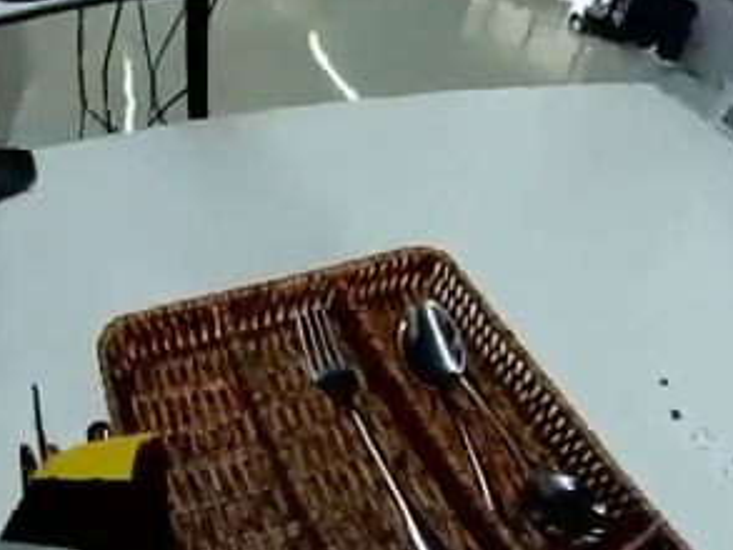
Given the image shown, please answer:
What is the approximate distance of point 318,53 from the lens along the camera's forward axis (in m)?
2.748

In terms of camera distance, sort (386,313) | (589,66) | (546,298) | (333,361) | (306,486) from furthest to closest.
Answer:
(589,66), (546,298), (386,313), (333,361), (306,486)

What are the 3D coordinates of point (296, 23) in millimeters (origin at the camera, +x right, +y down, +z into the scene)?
(-485, -1549, 3033)

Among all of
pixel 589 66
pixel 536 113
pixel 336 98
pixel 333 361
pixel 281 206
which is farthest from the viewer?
pixel 589 66

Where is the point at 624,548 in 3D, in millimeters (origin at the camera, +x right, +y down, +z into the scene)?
(134, 158, 241)

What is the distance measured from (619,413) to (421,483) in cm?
16.7

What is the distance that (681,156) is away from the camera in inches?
26.58

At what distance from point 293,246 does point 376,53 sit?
8.891 feet

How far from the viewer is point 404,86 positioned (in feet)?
8.566

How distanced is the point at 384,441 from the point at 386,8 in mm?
3714

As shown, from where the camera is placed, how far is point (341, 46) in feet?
9.366

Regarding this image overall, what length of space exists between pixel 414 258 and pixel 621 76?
3.657 metres

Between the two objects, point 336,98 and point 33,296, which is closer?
point 33,296

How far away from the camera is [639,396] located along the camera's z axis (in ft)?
1.221

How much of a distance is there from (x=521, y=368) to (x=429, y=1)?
13.277 ft

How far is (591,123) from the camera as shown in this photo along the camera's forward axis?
0.697m

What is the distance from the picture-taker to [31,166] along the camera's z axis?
0.451 metres

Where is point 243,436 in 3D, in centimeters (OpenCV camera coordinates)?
(-7.9, 10.2, 31.8)

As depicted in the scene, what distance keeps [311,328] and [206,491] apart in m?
0.140

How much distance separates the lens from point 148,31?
2.658 meters

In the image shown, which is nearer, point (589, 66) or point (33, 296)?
point (33, 296)

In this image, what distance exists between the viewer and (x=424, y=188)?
1.733ft

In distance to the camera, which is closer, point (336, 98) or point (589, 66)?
point (336, 98)
